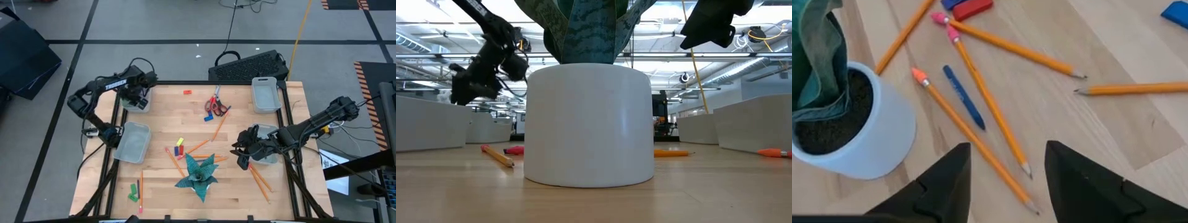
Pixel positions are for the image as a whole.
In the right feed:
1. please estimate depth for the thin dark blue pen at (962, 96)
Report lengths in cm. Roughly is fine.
31 cm.
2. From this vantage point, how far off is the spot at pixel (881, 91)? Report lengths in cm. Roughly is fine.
Around 25 cm.
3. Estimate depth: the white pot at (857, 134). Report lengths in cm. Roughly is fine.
Its depth is about 25 cm.
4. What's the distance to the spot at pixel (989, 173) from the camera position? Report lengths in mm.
That's 278 mm.
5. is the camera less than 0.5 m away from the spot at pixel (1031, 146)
Yes
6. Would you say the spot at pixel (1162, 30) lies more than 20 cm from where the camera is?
Yes
